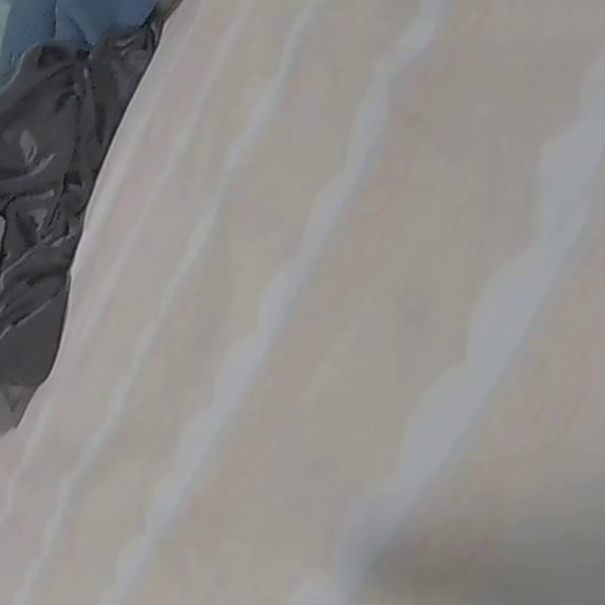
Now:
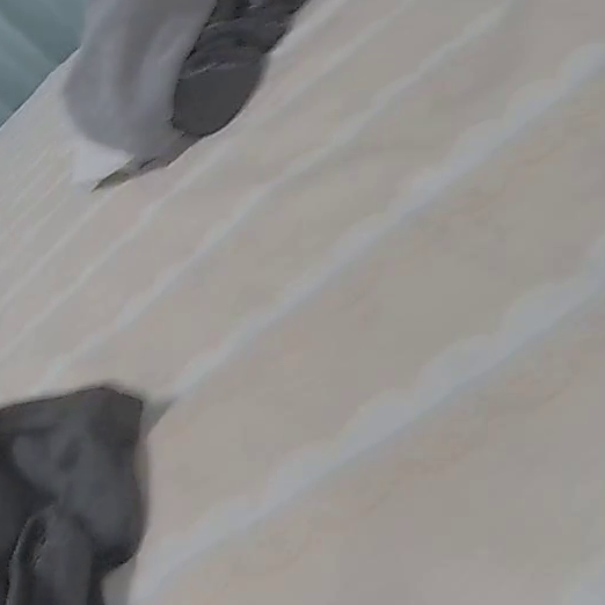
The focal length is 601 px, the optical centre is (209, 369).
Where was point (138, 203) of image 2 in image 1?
[5, 473]
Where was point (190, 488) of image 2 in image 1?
out of view
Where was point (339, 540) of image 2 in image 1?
out of view
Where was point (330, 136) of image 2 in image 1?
[108, 408]
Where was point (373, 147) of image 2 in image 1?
[133, 432]
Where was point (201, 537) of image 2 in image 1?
out of view
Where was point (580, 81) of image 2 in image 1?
[277, 334]
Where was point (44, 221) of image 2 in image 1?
out of view
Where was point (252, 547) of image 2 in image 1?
out of view
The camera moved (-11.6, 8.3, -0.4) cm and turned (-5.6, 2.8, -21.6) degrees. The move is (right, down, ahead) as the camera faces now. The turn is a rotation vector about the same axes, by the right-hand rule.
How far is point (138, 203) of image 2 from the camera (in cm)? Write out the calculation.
Match in image 1: (5, 473)
Lens distortion: too large to triangulate
Estimated depth: about 38.6 cm
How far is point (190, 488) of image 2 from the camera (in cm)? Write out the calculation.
Match in image 1: out of view, so can't triangulate
Estimated depth: about 21.0 cm
